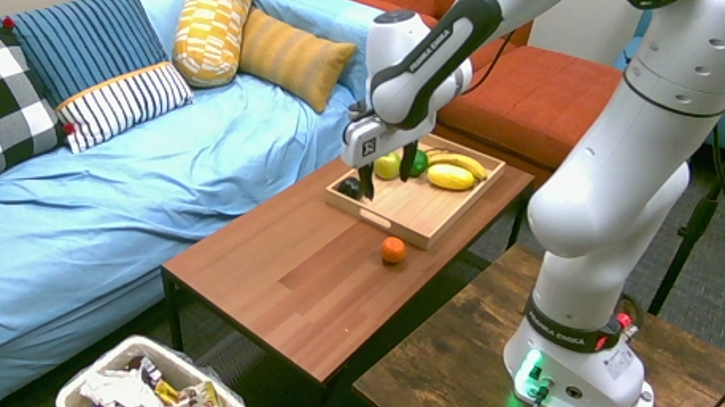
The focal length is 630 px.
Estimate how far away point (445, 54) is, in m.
0.845
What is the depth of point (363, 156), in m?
1.102
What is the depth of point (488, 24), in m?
0.795
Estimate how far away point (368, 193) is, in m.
1.185
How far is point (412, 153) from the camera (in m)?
1.192
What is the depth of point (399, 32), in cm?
98.2
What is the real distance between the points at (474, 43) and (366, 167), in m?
0.364
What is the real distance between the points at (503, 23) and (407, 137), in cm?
37.3
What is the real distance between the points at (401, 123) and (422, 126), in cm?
23.6
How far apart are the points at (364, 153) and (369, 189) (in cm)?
9.7
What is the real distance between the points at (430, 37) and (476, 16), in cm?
7.2
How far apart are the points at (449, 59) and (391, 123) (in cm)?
13.9
